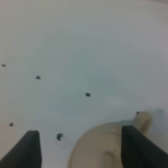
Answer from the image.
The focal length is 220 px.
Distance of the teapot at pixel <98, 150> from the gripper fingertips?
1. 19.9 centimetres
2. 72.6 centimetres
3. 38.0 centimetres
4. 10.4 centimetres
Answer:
4.
